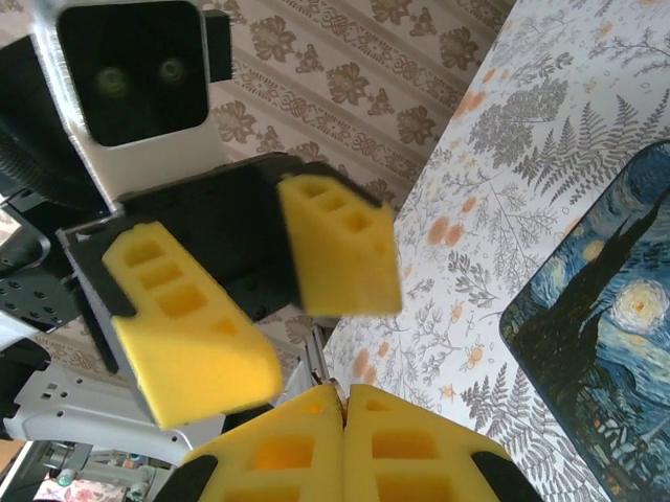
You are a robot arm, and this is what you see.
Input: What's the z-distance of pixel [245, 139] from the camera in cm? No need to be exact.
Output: 67 cm
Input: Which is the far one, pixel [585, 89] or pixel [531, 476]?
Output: pixel [585, 89]
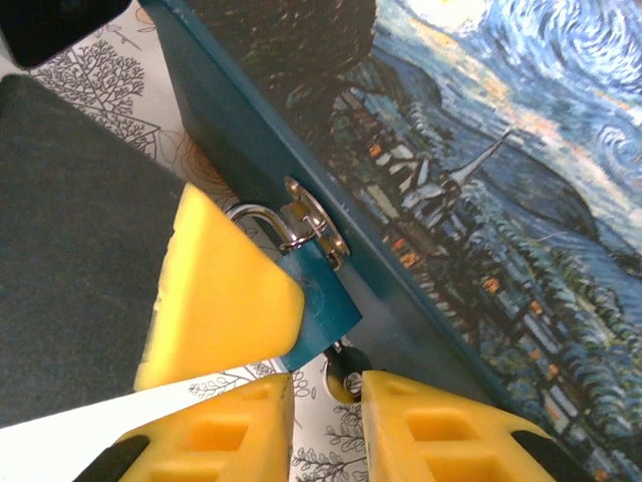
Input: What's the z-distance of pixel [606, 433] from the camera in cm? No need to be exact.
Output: 7 cm
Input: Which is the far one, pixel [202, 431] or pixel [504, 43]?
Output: pixel [504, 43]
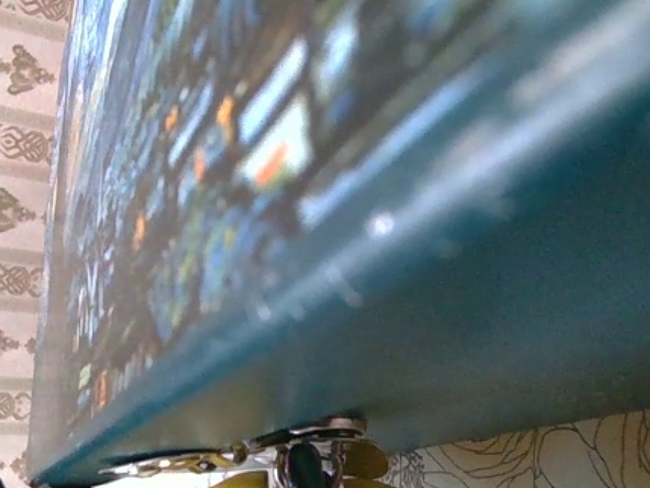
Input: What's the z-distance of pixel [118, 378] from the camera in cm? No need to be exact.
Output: 7 cm
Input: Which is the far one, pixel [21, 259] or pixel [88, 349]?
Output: pixel [21, 259]
